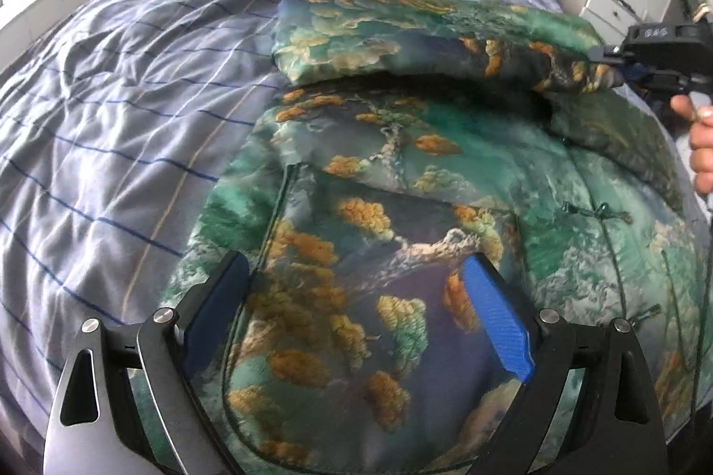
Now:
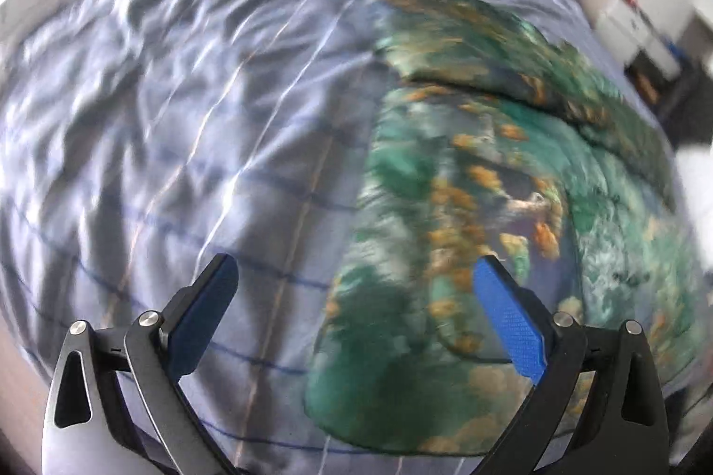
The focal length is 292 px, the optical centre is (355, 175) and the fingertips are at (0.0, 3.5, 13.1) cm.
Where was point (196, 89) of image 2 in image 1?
[93, 134]
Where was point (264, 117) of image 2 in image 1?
[130, 161]
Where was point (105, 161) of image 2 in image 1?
[21, 207]
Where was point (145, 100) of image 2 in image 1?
[57, 148]
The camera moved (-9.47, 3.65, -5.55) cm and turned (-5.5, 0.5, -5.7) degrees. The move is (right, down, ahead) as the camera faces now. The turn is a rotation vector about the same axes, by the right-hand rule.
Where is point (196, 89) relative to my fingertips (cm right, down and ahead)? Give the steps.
In image 1: (93, 134)
Lens distortion: too large to triangulate
Estimated depth ≈ 19.4 cm
Right of the camera ≈ -12.3 cm
Down from the camera ≈ -6.7 cm
From the fingertips = (right, down, depth) − fingertips = (-12.3, -6.7, 19.4) − (0.0, 3.5, 13.1) = (-12.3, -10.2, 6.3) cm
Is that point where the fingertips would close? no
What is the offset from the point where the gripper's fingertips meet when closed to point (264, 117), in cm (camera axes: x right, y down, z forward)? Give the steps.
In image 1: (130, 161)
Lens distortion: too large to triangulate
Estimated depth ≈ 18.5 cm
Right of the camera ≈ -6.0 cm
Down from the camera ≈ -3.8 cm
From the fingertips = (right, down, depth) − fingertips = (-6.0, -3.8, 18.5) − (0.0, 3.5, 13.1) = (-6.0, -7.3, 5.4) cm
Is that point where the fingertips would close? no
